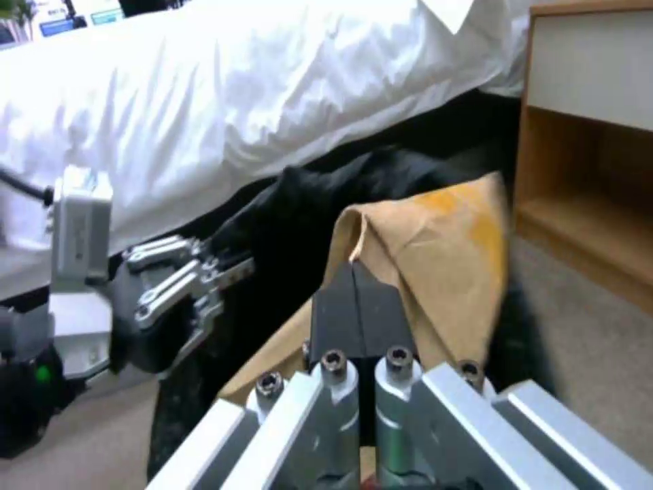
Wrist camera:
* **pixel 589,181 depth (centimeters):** 92.0
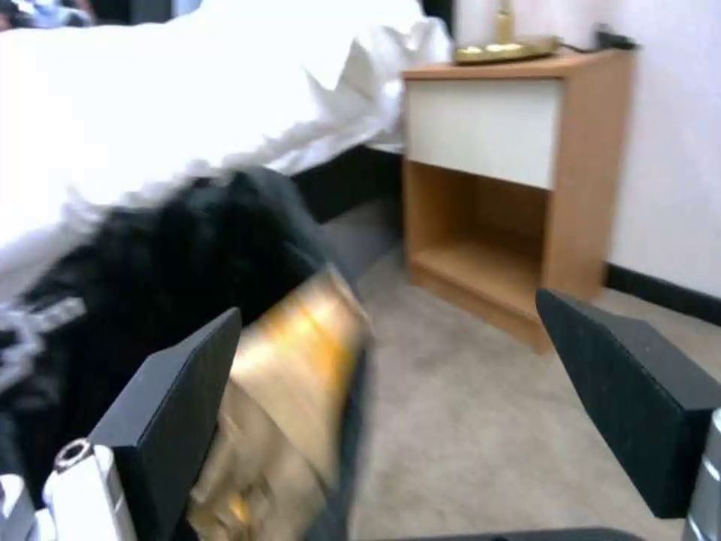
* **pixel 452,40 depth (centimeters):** 110.3
